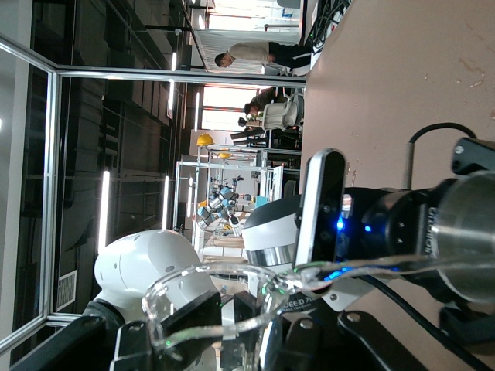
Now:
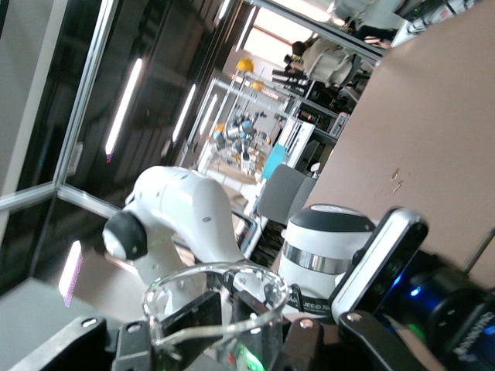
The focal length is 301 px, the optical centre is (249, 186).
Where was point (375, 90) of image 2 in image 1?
[311, 110]
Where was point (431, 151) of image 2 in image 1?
[364, 132]
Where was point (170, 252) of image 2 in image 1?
hidden
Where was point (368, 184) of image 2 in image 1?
hidden
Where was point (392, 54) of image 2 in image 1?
[311, 75]
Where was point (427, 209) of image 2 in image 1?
[381, 183]
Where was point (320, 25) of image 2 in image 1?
[242, 77]
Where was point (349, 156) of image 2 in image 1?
hidden
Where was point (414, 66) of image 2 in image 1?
[328, 74]
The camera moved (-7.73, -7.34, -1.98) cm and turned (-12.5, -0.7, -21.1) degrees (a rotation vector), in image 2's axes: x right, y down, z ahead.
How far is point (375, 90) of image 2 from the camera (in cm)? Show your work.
Same point in image 1: (311, 110)
Lens distortion: small
Corrected for the turn = (311, 110) rotated by (12.5, 0.7, 21.1) degrees = (357, 68)
Shift in y = 68 - 90 = -22 px
Pixels from centre = 68 - 186 = -118 px
Depth = (focal length * move down - pixels from centre * move ahead) / shift = (301 * (-7.34) - (-118) * (-1.98)) / (-22) = (-2209.34 - 233.64) / (-22) = -2442.98 / (-22) = 111.0 cm
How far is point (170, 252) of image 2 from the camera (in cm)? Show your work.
Same point in image 1: hidden, so can't triangulate
Depth by eye: about 66.0 cm
